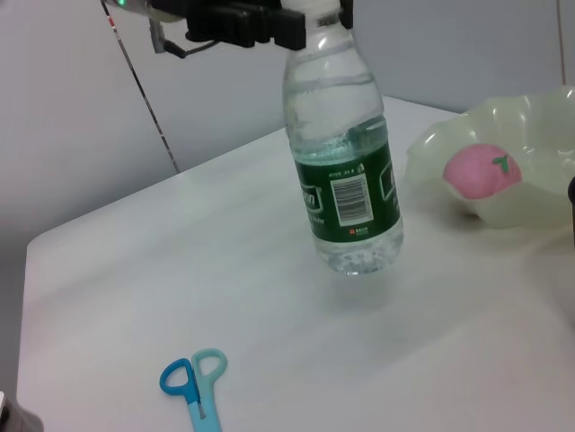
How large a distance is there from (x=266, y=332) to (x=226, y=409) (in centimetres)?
7.9

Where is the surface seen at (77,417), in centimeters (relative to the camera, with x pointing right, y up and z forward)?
(-17.2, -15.9, 43.8)

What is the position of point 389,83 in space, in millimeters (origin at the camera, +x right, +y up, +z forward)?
(156, 217, 887)

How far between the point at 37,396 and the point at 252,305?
200mm

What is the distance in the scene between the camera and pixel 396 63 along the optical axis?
840mm

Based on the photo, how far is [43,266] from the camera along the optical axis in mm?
717

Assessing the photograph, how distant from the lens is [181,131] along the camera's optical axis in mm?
905

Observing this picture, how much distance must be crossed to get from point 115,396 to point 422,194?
1.171 ft

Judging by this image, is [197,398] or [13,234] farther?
[13,234]

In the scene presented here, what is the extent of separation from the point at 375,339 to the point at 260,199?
12.99 inches

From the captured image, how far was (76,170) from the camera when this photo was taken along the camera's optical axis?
858mm

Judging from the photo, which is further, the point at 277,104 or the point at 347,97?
the point at 277,104

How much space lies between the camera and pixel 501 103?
58.5 centimetres

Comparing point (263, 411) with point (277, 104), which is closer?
point (263, 411)

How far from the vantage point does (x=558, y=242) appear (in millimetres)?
448

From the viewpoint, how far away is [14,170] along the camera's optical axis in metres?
0.823

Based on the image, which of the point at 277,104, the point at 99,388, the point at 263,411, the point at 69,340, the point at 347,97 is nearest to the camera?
the point at 347,97

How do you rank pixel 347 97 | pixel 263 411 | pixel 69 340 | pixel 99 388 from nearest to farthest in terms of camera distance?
pixel 347 97 < pixel 263 411 < pixel 99 388 < pixel 69 340

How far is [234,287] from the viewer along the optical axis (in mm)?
535

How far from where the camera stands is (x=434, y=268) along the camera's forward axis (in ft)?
1.532

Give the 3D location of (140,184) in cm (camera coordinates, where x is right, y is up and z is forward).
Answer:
(-25.4, 5.3, 90.8)

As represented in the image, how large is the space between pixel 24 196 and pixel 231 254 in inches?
16.81

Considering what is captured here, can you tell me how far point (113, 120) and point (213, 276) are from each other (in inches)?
16.10
